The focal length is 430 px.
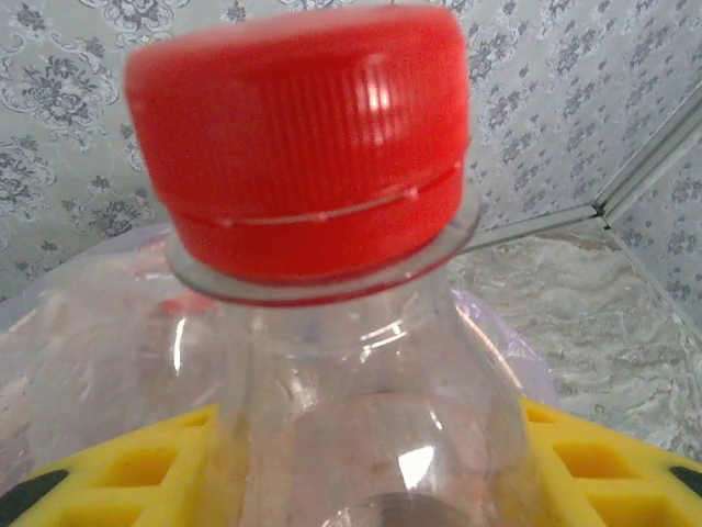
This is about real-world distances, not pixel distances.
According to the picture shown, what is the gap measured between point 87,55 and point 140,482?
0.296 metres

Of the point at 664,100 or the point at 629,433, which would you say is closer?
the point at 629,433

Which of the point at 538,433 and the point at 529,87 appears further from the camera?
the point at 529,87

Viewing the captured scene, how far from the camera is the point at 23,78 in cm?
26.3

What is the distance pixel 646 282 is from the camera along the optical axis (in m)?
0.681

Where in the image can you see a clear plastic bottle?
(351, 362)

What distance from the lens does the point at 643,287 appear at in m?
0.673

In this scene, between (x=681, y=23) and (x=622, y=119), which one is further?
(x=622, y=119)

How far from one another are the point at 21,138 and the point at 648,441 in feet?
2.325

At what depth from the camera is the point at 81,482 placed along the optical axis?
2.39 inches

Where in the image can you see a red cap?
(296, 132)

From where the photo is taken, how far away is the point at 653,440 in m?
0.531

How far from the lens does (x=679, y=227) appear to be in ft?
2.301

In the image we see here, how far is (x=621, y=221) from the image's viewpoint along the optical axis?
0.793 m

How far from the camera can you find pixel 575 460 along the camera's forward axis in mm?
69

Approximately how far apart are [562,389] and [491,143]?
324mm

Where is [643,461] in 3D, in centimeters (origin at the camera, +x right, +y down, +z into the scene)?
(4.3, 2.9, 6.4)

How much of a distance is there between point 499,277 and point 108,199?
508mm

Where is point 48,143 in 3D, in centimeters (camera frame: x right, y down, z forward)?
(-21.8, -8.6, 30.1)
